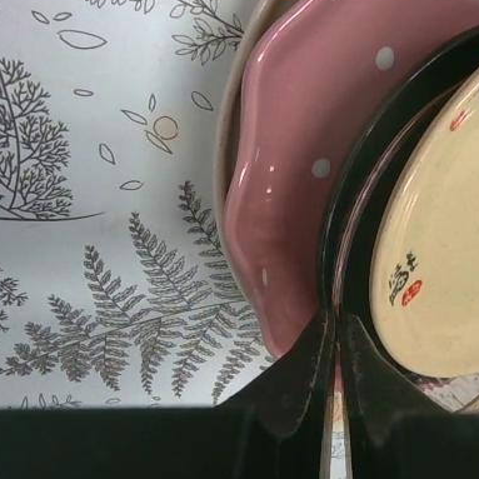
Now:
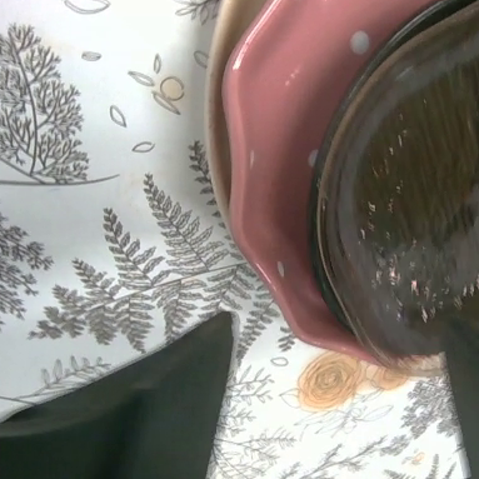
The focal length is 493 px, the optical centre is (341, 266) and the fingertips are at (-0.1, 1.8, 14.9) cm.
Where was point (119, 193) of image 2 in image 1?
[102, 230]
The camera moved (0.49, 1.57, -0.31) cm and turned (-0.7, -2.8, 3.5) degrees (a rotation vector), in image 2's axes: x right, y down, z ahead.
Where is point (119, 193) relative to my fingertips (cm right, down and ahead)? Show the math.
Match in image 1: (102, 230)
Lens distortion: small
Without the rotation = (102, 230) rotated by (0.7, 2.8, -3.5) degrees = (129, 238)
Disparity in y = 238 − 193 = 45 px
Pixels from centre = 238 − 266 = -28 px
Depth = (focal length × move down − pixels from centre × move ahead) / disparity = (493 × 1.57 − (-28) × (-0.31)) / 45 = (774.01 − 8.68) / 45 = 765.33 / 45 = 17.0 cm
Right of the camera = (x − centre x) × depth / focal length = (119 − 341) × 17.0 / 493 = -7.7 cm
Down from the camera = (y − centre y) × depth / focal length = (193 − 266) × 17.0 / 493 = -2.5 cm
From the fingertips = (right, down, depth) − fingertips = (-7.7, -2.5, 17.0) − (-0.1, 1.8, 14.9) = (-7.6, -4.3, 2.1) cm
Would closing now pinch that exact spot? no
